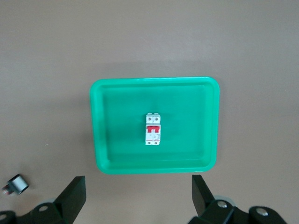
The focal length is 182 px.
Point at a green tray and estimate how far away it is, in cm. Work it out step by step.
Position in the image: (101, 158)
Opposite edges: (92, 127), (217, 124)
Span in pixels = sqrt((217 - 92)^2 + (127 - 124)^2) = 125 px
Physical span ≈ 33.3 cm
Depth = focal length * physical span / span in pixels = 182 * 33.3 / 125 = 48.5 cm
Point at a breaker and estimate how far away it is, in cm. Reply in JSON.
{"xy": [153, 129], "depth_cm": 43.8}
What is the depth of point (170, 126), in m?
0.505
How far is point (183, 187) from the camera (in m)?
0.543
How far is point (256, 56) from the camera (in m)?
0.466
